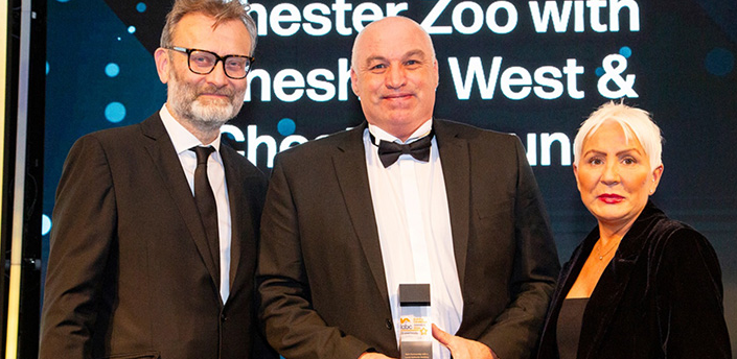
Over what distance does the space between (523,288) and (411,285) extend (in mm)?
662

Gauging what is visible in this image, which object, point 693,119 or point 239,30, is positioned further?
point 693,119

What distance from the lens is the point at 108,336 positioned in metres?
2.54

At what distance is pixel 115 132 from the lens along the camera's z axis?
274cm

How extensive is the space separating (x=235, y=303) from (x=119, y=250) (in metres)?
0.45

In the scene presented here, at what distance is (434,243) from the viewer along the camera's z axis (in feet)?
8.82

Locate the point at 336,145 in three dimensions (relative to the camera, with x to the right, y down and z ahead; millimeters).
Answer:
(-125, -131, 2852)

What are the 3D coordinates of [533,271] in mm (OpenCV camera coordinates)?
(612, 343, 2725)

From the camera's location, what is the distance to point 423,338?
2257 millimetres

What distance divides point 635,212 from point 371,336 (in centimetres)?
100

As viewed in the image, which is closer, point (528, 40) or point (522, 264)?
point (522, 264)

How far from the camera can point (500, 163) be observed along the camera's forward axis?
277cm

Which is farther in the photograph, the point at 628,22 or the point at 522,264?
the point at 628,22

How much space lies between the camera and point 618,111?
2563 millimetres

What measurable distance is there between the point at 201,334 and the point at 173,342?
10cm

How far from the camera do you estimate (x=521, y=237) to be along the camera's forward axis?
2.74 metres

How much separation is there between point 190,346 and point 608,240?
1.52 m

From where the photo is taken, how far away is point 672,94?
431 centimetres

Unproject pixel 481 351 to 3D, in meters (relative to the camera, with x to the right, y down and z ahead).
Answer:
(0.37, 0.57, 2.43)

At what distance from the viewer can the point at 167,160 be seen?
2.73m

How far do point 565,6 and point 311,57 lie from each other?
1551mm
